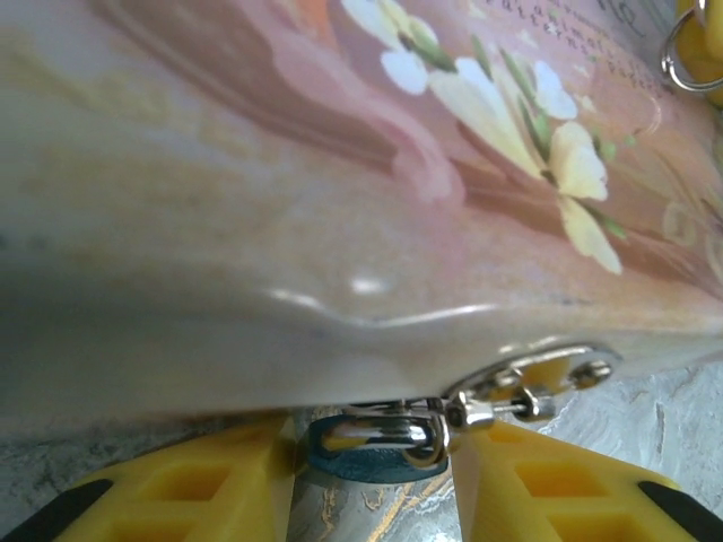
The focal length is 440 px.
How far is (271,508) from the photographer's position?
0.074m

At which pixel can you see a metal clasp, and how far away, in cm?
[522,390], 7.5 cm

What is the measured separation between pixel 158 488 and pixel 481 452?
0.165ft

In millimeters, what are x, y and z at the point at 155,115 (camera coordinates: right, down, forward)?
(-22, -16, 45)

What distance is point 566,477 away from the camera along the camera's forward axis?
70mm

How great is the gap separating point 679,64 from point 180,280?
0.102 metres

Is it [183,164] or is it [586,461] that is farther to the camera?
[586,461]

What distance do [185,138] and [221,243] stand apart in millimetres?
12

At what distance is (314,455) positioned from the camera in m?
0.089

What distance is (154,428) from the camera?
0.092 metres

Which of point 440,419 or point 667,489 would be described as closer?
point 667,489

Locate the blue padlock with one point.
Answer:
(367,457)

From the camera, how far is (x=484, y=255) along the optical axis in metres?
0.062

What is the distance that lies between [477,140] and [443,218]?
0.017m

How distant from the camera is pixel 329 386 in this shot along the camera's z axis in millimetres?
67

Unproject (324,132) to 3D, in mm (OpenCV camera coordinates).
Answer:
(-5, -17, 55)

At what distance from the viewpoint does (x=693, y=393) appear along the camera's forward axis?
0.714 feet

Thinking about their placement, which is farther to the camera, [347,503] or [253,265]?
[347,503]

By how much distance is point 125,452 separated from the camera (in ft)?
0.289
